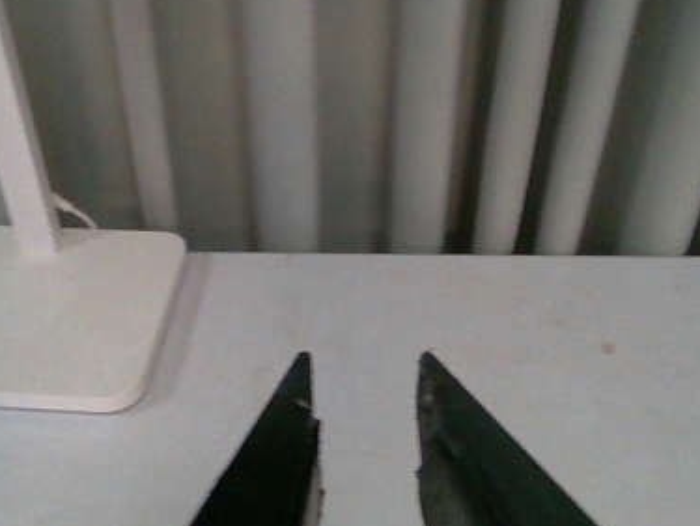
Prompt: From this vantage point, how far off is point [361, 304]? (in cm) A rough figure will do. Tell me briefly.
Response: Point [361, 304] appears at a camera distance of 51 centimeters.

Prompt: What distance separates point [437, 191] from the camera? (in cm) A rough figure will do. Tell me briefly.
Response: Point [437, 191] is at a depth of 54 centimeters.

Prompt: depth from camera for point [667, 470]
(in cm) A rough figure will do. Tell me briefly.
Response: The distance from the camera to point [667, 470] is 41 centimeters.

Prompt: distance from camera to point [499, 183]? (in cm) A rough figure will do. Tell me briefly.
Response: Seen from the camera, point [499, 183] lies at a depth of 53 centimeters.

Prompt: Is point [191, 144] farther from the camera than point [454, 456], or is it the other way around? Tell me briefly.
Response: For point [191, 144] versus point [454, 456], the deeper object is point [191, 144].

